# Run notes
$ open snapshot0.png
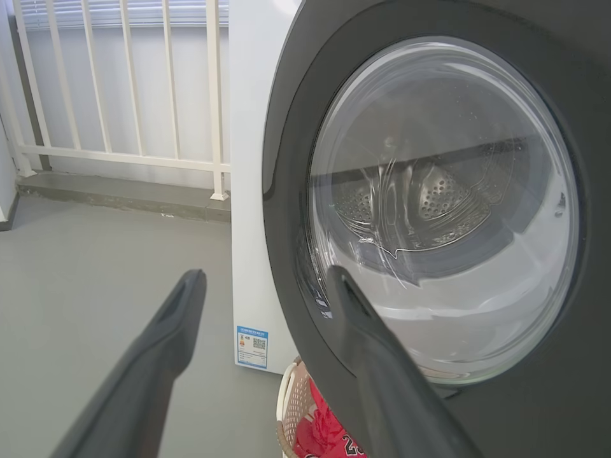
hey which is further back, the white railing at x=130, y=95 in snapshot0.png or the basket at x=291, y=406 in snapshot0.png the white railing
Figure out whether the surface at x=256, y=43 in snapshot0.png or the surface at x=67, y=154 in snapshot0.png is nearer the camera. the surface at x=256, y=43 in snapshot0.png
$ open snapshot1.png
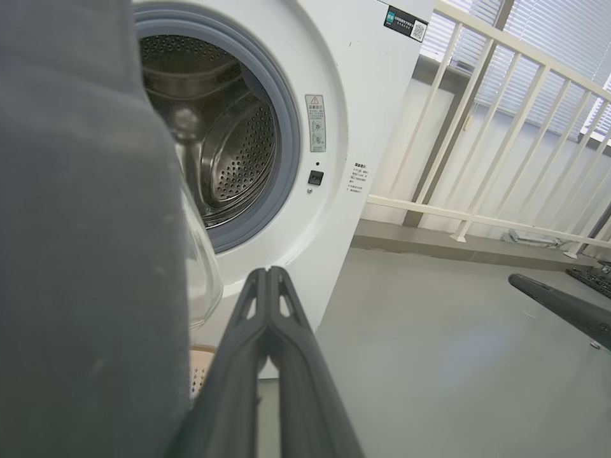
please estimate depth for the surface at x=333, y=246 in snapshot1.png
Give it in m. about 0.54 m
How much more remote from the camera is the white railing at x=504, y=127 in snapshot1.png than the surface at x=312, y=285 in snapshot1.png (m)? about 0.90 m
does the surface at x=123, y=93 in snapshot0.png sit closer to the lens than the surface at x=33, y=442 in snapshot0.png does no
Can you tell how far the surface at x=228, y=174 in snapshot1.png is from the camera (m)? about 0.75 m
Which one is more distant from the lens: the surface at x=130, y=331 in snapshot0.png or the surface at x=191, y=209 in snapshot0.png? the surface at x=191, y=209 in snapshot0.png
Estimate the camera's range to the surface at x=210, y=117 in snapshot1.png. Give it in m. about 0.66 m
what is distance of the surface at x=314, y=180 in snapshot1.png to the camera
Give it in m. about 0.49 m
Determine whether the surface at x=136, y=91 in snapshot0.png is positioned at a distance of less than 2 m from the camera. yes
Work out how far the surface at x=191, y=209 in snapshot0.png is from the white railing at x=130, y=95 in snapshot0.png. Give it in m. about 0.56 m
